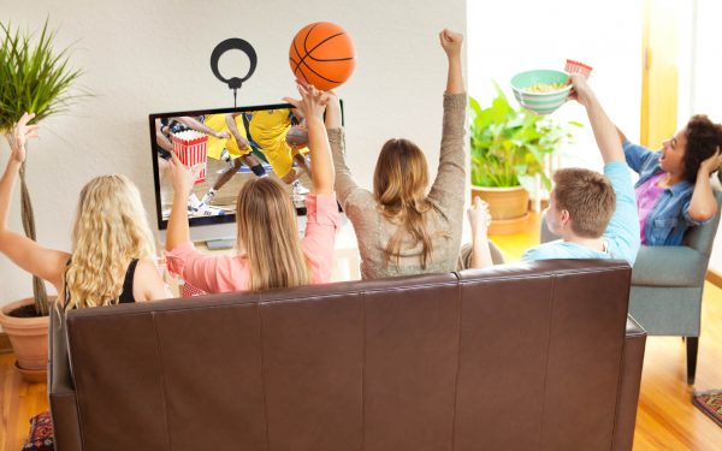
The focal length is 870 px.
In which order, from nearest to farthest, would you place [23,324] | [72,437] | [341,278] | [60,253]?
[72,437], [60,253], [23,324], [341,278]

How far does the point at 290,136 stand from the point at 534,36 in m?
2.83

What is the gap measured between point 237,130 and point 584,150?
334 cm

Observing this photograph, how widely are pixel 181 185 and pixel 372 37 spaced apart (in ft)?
7.07

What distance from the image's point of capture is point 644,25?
6277 millimetres

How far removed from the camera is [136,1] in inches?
172

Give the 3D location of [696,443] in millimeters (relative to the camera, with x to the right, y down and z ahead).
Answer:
(1295, 842, 3350)

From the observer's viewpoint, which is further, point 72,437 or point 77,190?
point 77,190

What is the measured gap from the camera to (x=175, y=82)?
4488 millimetres

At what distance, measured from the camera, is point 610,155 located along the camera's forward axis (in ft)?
9.96

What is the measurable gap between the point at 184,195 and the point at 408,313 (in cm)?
89

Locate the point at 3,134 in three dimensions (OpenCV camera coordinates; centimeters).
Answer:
(-165, -42, 399)

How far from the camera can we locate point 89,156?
445cm

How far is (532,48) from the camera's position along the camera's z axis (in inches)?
259

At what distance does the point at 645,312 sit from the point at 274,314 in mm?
2197

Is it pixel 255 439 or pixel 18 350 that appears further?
pixel 18 350

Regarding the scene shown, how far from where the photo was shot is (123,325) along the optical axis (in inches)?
88.0

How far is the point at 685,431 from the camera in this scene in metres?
3.45

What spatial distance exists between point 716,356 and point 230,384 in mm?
2776

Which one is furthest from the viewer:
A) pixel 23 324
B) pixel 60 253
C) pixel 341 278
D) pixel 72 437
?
pixel 341 278

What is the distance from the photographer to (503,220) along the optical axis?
20.8 feet

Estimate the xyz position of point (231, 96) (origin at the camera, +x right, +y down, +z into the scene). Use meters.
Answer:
(-0.68, -0.68, 4.57)
